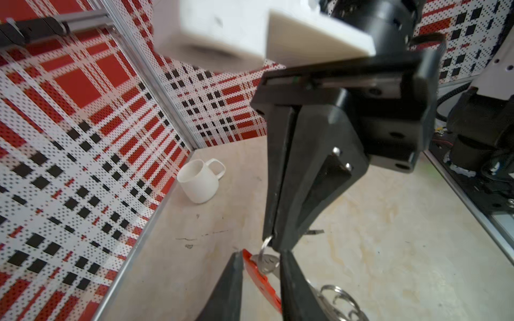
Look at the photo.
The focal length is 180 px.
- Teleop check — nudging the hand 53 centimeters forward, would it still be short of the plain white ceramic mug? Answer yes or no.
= no
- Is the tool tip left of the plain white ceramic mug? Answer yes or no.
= no
